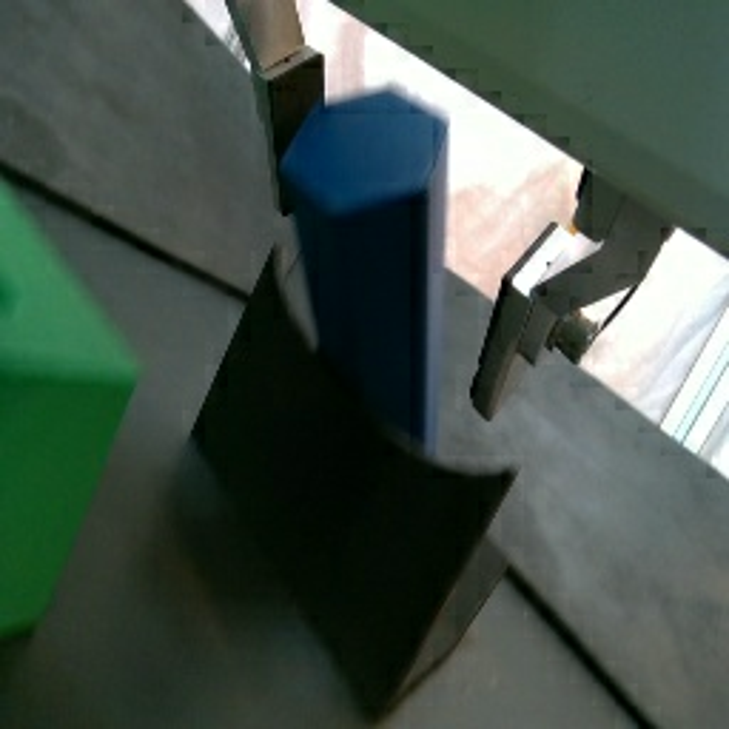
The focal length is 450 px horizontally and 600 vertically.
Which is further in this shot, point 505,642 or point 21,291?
point 505,642

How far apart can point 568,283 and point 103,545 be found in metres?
0.131

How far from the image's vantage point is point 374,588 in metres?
0.147

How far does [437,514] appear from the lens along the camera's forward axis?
14.0cm

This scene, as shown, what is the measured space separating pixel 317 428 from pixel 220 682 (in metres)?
0.071

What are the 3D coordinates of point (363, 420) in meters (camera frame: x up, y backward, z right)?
(-0.014, -0.157, 0.003)

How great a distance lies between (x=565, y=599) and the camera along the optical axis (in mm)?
321

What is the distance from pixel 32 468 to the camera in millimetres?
79

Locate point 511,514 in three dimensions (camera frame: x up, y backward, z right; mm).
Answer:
(-88, -357, 125)

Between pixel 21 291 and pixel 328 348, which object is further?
pixel 328 348

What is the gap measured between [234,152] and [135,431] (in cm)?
35.2

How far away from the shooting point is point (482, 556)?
0.222 meters

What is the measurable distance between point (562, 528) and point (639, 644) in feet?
0.244

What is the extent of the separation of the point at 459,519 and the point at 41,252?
0.123 metres

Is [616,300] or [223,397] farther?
[616,300]

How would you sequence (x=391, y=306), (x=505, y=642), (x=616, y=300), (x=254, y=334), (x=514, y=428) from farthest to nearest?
(x=616, y=300)
(x=514, y=428)
(x=505, y=642)
(x=254, y=334)
(x=391, y=306)

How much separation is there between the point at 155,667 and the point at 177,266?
0.337 metres

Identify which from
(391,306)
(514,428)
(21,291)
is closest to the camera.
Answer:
(21,291)

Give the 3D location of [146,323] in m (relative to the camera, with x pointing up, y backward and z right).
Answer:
(0.020, -0.263, -0.124)

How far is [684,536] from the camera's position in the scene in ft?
1.149

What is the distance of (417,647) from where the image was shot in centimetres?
13.8

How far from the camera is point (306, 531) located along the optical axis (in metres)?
0.164

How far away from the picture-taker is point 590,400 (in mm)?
428
